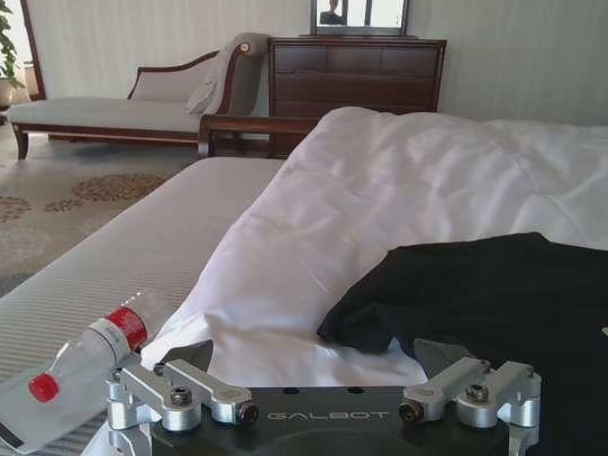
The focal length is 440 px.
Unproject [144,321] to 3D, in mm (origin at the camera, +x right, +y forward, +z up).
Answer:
(-223, 607, -131)

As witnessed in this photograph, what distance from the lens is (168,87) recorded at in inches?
139.62

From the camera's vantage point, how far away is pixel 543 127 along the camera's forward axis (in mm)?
1400

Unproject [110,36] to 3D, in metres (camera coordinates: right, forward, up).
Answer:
(-1.571, 3.603, 1.556)

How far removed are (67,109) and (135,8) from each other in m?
1.015

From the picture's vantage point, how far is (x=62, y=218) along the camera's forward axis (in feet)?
7.470

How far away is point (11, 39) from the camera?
4.607 meters

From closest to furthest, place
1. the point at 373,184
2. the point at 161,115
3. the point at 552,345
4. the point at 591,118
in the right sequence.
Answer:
the point at 552,345
the point at 373,184
the point at 161,115
the point at 591,118

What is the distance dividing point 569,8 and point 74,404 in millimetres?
3747

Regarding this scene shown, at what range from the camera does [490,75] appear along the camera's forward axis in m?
3.345

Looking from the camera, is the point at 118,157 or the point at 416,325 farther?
the point at 118,157

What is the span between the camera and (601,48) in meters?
3.182

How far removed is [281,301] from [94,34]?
13.072ft

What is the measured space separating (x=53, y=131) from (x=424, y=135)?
9.601 ft

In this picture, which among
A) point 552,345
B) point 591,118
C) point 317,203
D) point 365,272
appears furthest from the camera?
point 591,118

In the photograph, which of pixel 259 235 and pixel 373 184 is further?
pixel 373 184

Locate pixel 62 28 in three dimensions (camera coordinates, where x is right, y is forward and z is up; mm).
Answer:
(-1985, 3630, 1639)

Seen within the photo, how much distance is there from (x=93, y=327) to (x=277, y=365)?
353 mm

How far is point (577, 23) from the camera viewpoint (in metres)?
3.148

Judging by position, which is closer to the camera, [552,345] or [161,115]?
[552,345]

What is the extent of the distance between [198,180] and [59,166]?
2.250 metres

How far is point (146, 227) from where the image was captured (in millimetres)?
1062

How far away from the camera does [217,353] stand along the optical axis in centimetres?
32.2
